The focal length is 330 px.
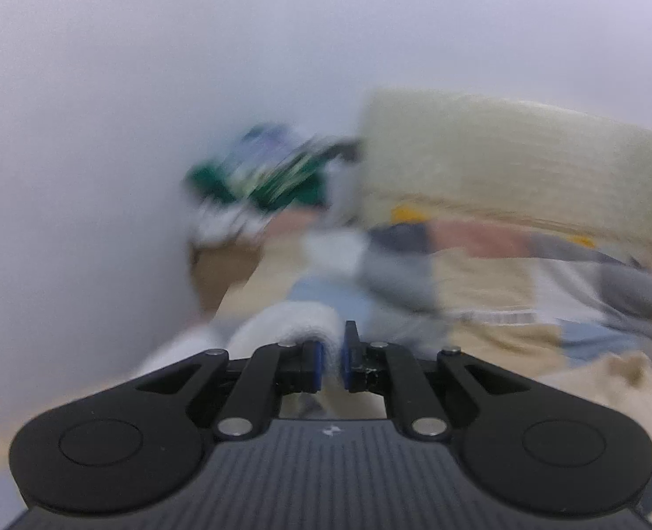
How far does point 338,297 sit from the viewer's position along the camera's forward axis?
0.650 m

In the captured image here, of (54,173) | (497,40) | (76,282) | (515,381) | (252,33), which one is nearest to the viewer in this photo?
(515,381)

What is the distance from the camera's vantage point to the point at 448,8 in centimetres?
83.7

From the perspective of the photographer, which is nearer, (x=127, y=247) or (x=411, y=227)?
(x=411, y=227)

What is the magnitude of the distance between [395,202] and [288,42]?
31.66 inches

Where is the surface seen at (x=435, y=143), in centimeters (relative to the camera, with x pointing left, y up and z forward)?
(-34.6, 38.1, 95.3)

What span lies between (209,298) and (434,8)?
51.76 inches

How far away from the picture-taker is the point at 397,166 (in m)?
1.029

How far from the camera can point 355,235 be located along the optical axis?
2.494ft

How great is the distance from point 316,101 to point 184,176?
576mm

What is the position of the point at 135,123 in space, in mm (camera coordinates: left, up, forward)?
(560, 406, 784)

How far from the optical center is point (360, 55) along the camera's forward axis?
3.401ft

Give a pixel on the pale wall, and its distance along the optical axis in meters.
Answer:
(91, 151), 0.683 meters

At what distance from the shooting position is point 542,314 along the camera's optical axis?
512 millimetres

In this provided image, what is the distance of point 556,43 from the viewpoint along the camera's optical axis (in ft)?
2.335

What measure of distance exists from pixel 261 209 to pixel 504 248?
2.377 feet

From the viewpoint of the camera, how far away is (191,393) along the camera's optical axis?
0.072 metres
